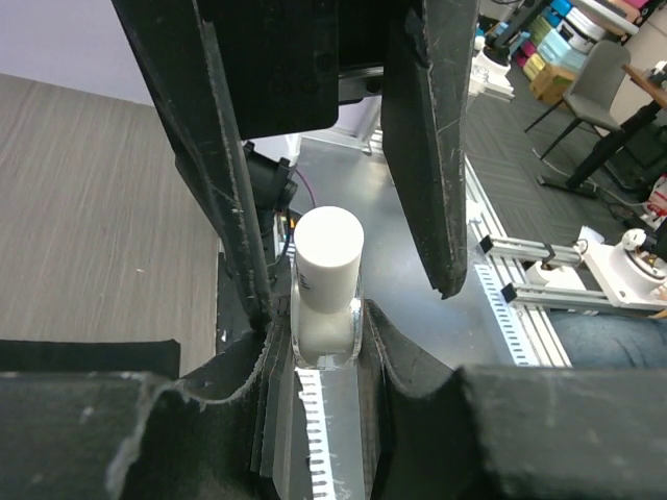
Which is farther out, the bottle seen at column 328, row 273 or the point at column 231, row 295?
the point at column 231, row 295

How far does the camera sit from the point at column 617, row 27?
about 10.7 feet

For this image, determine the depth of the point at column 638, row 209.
about 10.4 feet

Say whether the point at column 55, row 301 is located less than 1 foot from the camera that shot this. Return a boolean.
false

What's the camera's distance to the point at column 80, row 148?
about 2.0 feet

